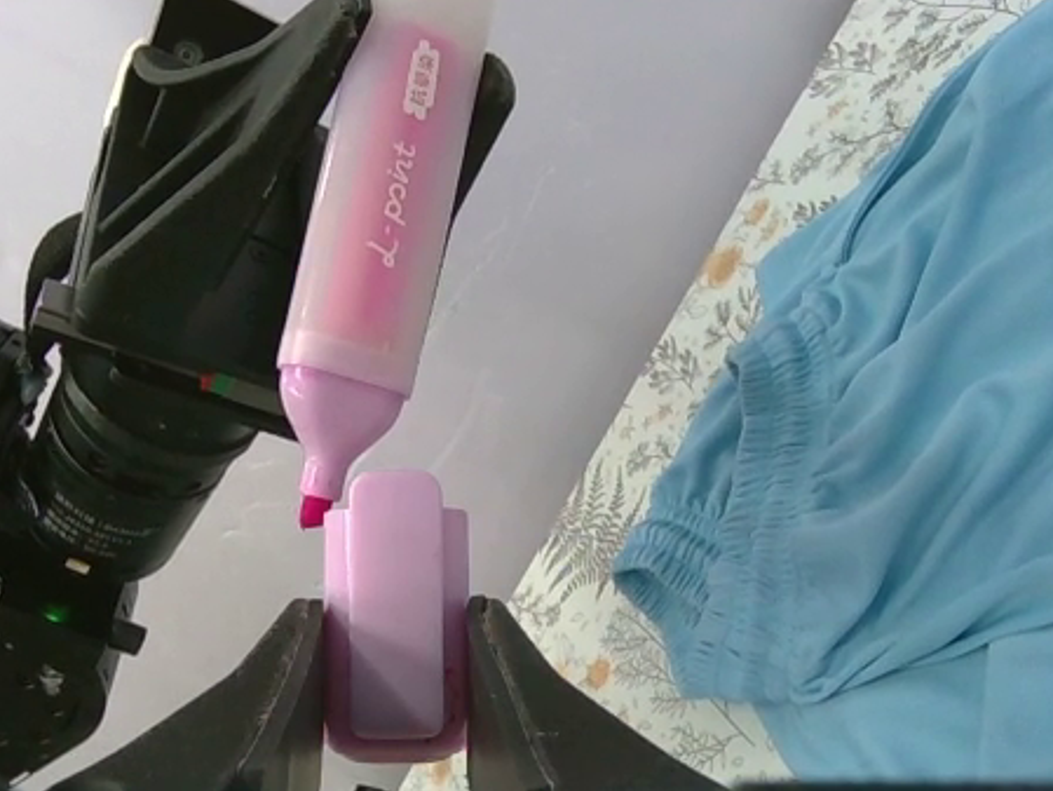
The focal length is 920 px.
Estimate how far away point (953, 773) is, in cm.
31.2
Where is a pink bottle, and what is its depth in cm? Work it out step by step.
Position in the image: (390, 174)
Endpoints: (313, 211), (444, 240)
Size in pixels = sqrt((444 - 313)^2 + (240 - 211)^2) = 134 px
True size ≈ 2.2 cm
Depth = focal length * true size / size in pixels = 920 * 2.2 / 134 = 15.1 cm
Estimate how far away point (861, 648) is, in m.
0.355
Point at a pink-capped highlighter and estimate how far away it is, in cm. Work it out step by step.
Position in the image: (395, 548)
Endpoints: (396, 472), (396, 761)
Size in pixels = 761 - 472 = 289 px
True size ≈ 4.3 cm
Depth = focal length * true size / size in pixels = 920 * 4.3 / 289 = 13.7 cm
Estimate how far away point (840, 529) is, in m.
0.359
